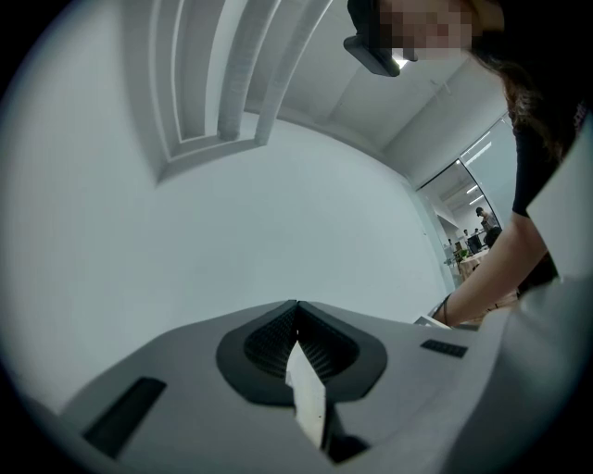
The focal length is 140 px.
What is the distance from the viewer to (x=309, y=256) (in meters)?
0.601

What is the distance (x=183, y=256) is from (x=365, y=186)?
129.4 centimetres

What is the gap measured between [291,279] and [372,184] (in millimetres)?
1173

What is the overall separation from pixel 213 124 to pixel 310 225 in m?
0.955

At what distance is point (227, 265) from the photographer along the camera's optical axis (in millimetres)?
461

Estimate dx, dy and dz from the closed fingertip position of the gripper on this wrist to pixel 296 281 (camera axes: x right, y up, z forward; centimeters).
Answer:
(-1.1, -13.2, 42.1)

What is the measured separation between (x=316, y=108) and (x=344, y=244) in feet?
6.681

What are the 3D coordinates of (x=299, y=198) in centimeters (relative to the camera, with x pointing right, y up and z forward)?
(1.6, 19.2, 72.4)

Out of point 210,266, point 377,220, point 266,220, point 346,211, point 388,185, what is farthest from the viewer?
point 388,185

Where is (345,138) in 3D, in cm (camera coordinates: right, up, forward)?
(75.6, 151.0, 186.6)

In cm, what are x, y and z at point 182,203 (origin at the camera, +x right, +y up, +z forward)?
(-47.0, 13.1, 47.7)

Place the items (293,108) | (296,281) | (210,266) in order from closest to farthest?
(210,266)
(296,281)
(293,108)

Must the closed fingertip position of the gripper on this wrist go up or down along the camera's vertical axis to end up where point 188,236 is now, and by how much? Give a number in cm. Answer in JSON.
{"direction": "up", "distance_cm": 4.7}

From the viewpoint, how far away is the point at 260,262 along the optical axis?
511mm

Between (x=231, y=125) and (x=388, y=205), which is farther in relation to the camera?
(x=388, y=205)

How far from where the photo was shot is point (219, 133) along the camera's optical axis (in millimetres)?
674

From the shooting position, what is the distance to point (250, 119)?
0.910m

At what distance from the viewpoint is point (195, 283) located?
1.288 feet

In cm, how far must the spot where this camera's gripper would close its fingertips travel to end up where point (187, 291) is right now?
47.2

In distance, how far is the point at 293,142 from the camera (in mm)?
961

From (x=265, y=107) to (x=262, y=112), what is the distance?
3.3cm

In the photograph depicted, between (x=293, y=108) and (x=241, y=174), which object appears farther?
(x=293, y=108)

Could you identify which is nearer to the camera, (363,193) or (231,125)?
(231,125)

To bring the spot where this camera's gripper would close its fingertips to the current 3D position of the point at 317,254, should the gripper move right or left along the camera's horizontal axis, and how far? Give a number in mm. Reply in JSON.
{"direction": "right", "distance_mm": 85}

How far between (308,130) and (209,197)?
3.819ft

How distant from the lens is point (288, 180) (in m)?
0.749

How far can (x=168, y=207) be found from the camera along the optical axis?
1.453 ft
